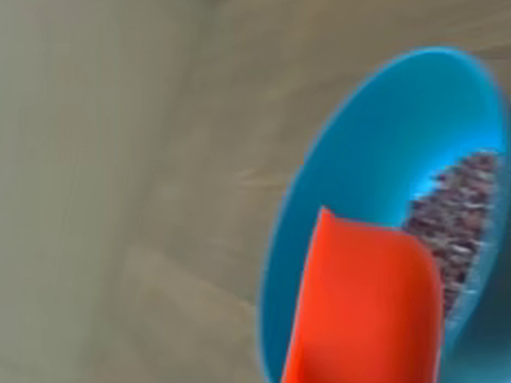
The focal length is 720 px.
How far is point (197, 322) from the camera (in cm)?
71.0
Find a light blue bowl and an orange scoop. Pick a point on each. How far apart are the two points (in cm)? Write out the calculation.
Light blue bowl: pixel (428, 113), depth ≈ 34.4 cm
Orange scoop: pixel (364, 342), depth ≈ 14.2 cm
Offset across the image ≈ 10.4 cm
Depth offset = 34.4 - 14.2 = 20.2 cm
Straight-line distance = sqrt(offset across the image^2 + depth offset^2) = sqrt(10.4^2 + 20.2^2) = 22.7 cm
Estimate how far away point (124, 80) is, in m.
1.010
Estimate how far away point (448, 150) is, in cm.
35.8
